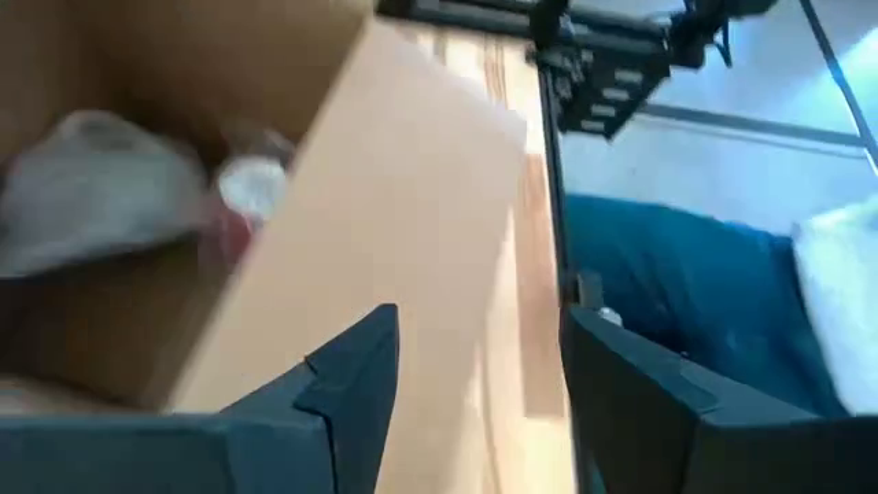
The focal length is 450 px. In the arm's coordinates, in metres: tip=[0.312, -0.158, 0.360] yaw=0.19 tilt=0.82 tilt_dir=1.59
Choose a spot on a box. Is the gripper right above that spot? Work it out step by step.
Box: at (166, 336)
Spot straight below the gripper: (412, 406)
Error right in the image ≈ -0.215 m
Error up in the image ≈ 0.081 m
Image right, in the arm's axes = (cos(yaw), sin(yaw)) = (cos(0.19), sin(0.19)) = (0.982, 0.189)
Image up, in the arm's axes = (-sin(yaw), cos(yaw)) = (-0.189, 0.982)
Move = error right · image right + error up · image up = -0.215 · (0.982, 0.189) + 0.081 · (-0.189, 0.982) = (-0.226, 0.039) m
Goal = tip + move = (0.312, -0.158) + (-0.226, 0.039) = (0.086, -0.119) m
Distance to move = √((-0.226)² + 0.039²) = 0.229 m
Lined up (within 0.02 m)? 0.229 ≥ 0.02, so no
